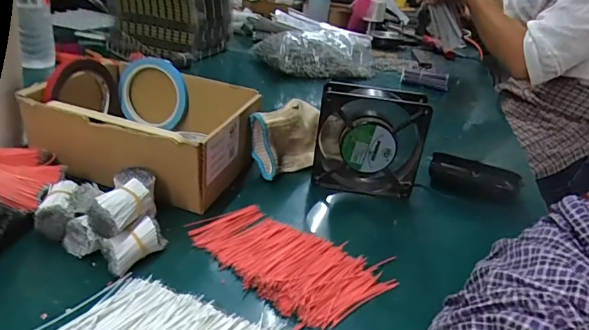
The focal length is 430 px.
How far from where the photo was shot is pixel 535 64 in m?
0.826

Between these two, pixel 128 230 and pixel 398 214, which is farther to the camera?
pixel 398 214

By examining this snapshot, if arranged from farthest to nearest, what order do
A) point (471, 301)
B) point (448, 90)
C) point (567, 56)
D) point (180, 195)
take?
point (448, 90)
point (567, 56)
point (180, 195)
point (471, 301)

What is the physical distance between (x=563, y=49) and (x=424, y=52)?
640 mm

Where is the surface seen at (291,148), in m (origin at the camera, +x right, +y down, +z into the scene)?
(-0.004, -0.022, 0.563)

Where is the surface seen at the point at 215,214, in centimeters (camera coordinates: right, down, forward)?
(-8.2, 5.1, 45.0)

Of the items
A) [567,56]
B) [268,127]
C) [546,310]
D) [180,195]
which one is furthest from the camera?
[567,56]

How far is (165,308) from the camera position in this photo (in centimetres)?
32.5

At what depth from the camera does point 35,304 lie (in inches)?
12.83

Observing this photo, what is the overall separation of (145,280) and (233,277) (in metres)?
0.071

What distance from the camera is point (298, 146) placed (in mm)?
563

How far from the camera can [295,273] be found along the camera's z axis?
36.4 centimetres

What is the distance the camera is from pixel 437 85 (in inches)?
38.21

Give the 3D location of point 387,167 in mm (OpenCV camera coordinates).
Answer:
(107, 3, 497)

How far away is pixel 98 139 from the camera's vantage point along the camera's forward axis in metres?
0.443

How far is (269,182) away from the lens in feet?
1.707

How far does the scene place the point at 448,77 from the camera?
979mm

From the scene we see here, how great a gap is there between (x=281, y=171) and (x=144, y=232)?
0.210 meters

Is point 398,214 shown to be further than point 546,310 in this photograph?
Yes

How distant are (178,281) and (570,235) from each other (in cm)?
30.5

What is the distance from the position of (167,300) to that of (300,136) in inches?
10.76

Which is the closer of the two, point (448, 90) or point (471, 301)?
point (471, 301)

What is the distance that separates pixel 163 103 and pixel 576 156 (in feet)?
2.828
